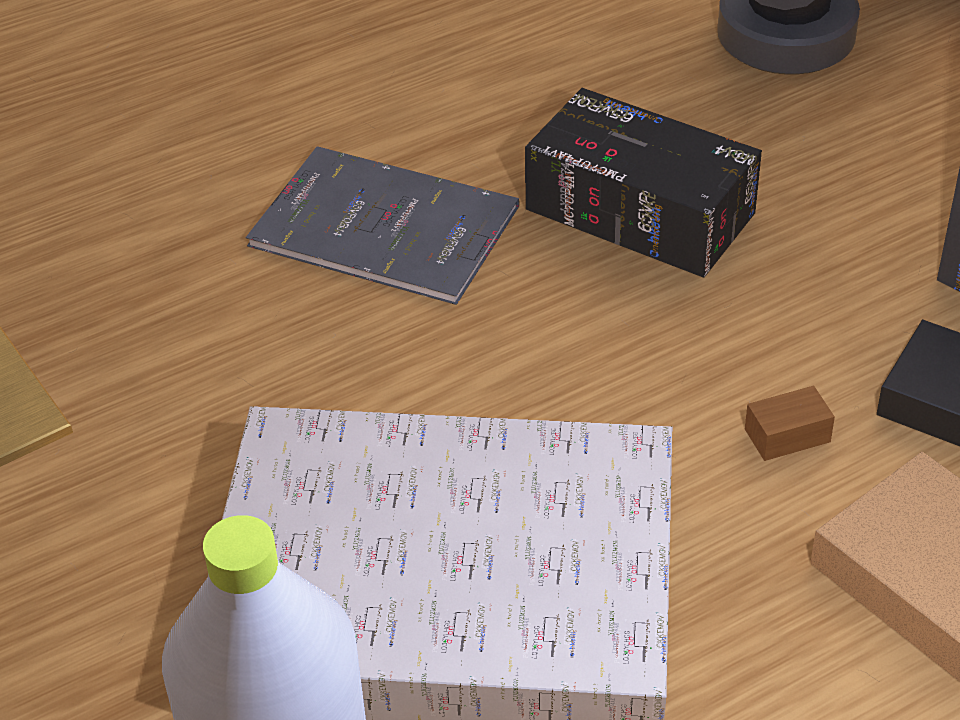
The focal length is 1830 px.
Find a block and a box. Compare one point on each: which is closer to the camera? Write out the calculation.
Block: pixel (789, 423), depth ~ 120.1 cm
Box: pixel (642, 181), depth ~ 132.2 cm
Compare the depths: 120.1 < 132.2
Answer: block
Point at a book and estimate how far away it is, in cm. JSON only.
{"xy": [384, 224], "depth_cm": 137.7}
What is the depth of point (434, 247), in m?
1.357
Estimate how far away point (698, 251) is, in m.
1.324
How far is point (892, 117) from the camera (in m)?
1.467
